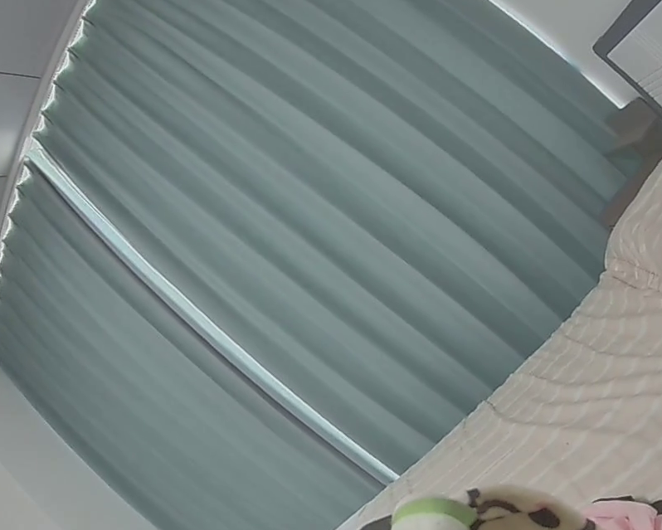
z offset the point at column 47, row 38 from the point at column 440, row 460: 0.63 metres.
z offset the point at column 26, row 133 from the point at column 541, row 126: 0.71 metres.
the point at column 278, row 215 depth (from camera): 1.74 metres.
